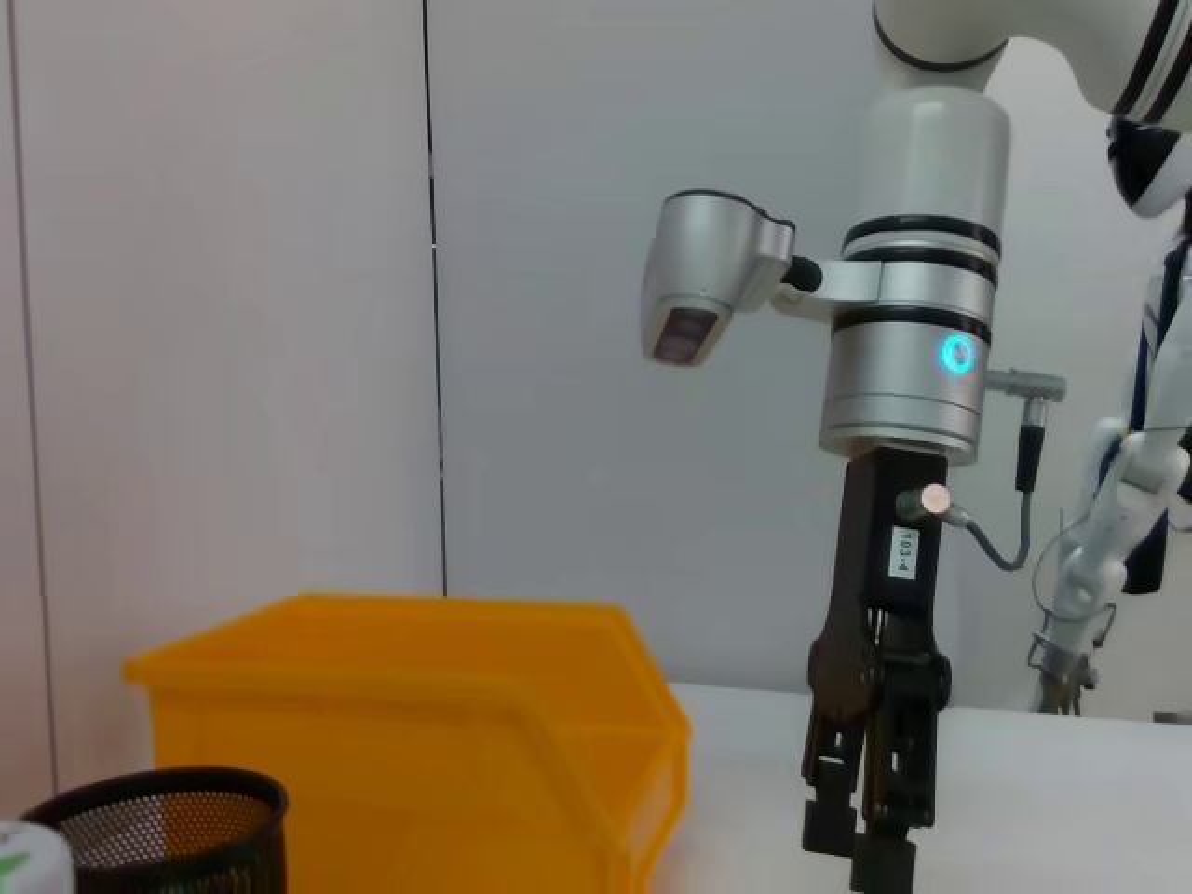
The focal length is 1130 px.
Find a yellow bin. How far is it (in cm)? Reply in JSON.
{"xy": [460, 745], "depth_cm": 44.3}
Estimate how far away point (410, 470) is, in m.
0.883
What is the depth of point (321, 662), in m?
0.598
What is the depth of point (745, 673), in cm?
85.0
